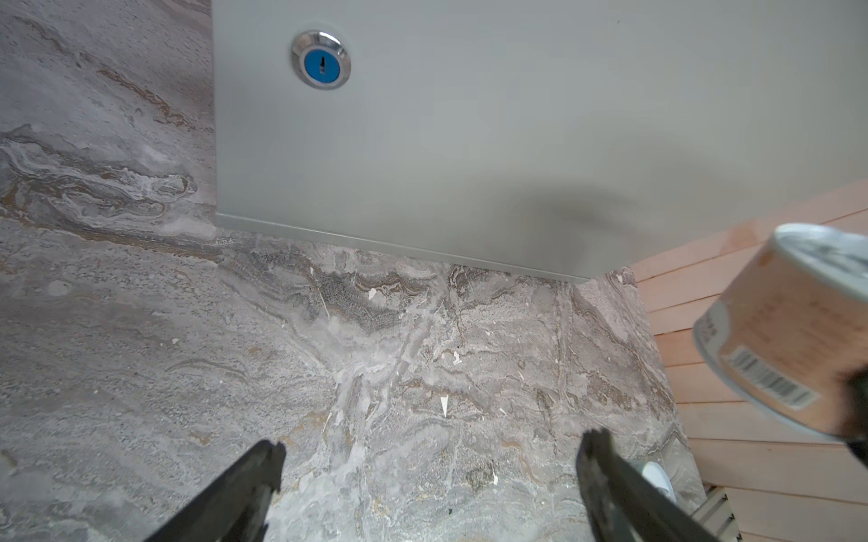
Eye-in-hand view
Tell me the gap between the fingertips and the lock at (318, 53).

Approx. 16 centimetres

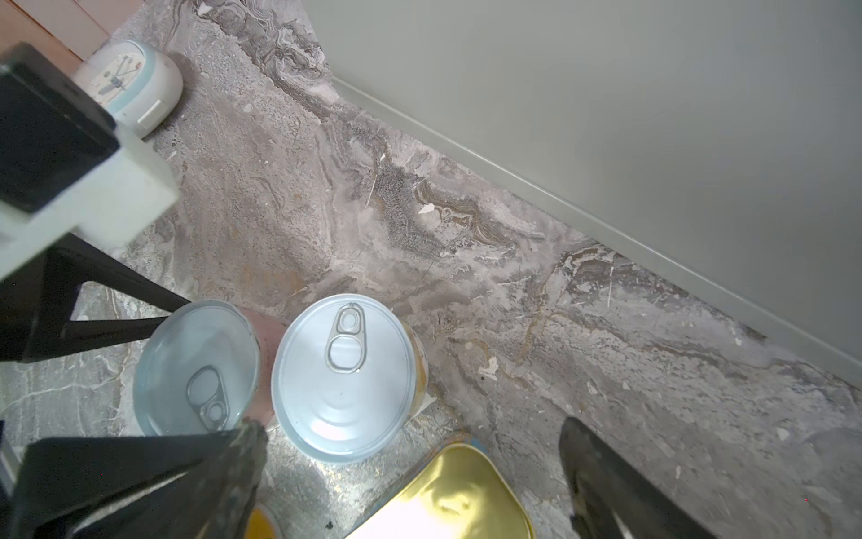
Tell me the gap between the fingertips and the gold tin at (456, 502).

Approx. 7 centimetres

